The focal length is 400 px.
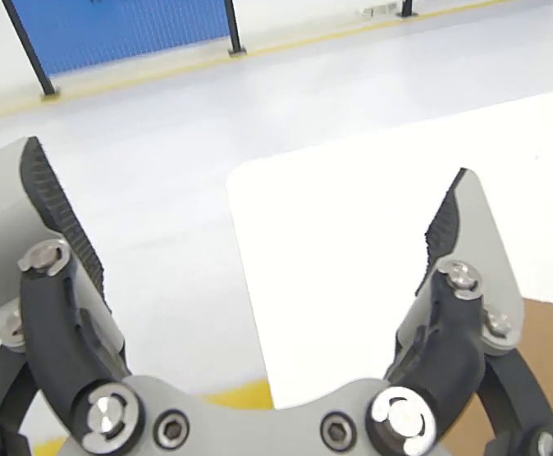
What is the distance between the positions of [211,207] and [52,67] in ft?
6.123

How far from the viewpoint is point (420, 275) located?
0.391 m

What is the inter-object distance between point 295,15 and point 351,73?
83.4 cm

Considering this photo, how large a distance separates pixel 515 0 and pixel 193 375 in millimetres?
3562

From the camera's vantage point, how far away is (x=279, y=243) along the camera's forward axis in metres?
0.439

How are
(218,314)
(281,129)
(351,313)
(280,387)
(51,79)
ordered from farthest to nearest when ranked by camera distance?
(51,79)
(281,129)
(218,314)
(351,313)
(280,387)

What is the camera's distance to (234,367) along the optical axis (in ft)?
3.697

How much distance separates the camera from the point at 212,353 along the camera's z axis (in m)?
1.160

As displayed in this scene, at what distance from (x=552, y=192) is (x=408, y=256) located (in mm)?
196

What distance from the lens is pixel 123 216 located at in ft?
5.191

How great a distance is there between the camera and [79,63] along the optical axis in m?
2.487

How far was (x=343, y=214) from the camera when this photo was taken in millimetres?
461

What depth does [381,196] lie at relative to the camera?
0.476m

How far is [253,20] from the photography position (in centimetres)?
263.3

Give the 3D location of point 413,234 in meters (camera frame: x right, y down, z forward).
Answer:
(0.145, 0.006, 0.428)

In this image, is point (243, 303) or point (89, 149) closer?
point (243, 303)

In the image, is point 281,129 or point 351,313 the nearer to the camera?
point 351,313

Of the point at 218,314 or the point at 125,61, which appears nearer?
the point at 218,314

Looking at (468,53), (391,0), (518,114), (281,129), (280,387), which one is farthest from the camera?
(391,0)

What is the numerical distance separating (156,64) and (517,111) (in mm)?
2585

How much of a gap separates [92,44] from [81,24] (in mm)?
147

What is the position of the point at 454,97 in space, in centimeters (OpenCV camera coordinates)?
(89.9, -65.3, 193.3)

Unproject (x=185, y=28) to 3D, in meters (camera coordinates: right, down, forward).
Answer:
(-0.630, -1.383, 2.524)
